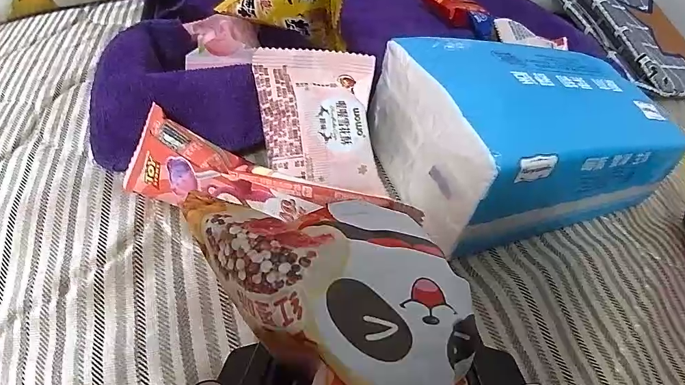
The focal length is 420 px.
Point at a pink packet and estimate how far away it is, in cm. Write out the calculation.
Pixel: (312, 94)
Edges: (263, 126), (366, 118)
Span in the image = √((366 - 263)² + (126 - 118)²) = 103 px
True span ≈ 4.2 cm
Distance = focal length · true span / span in the image = 420 · 4.2 / 103 = 17.1 cm
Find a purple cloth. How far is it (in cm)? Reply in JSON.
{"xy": [141, 69], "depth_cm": 15.5}
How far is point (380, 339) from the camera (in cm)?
7.0
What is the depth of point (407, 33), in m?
0.294
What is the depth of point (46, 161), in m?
0.158
